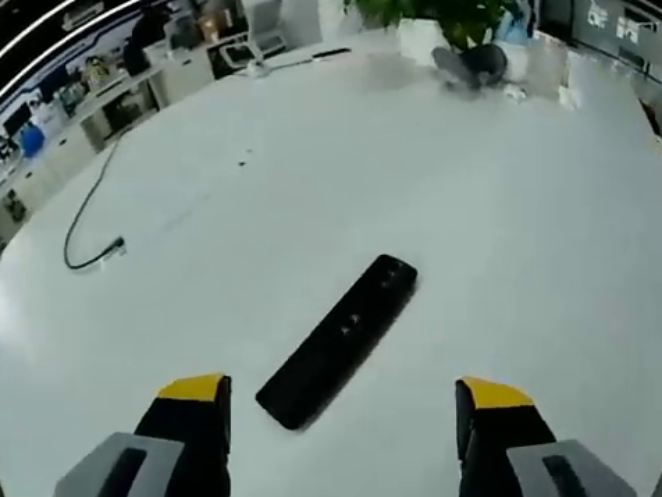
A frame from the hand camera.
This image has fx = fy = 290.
The real-world width of the remote is close to 1.6 inches.
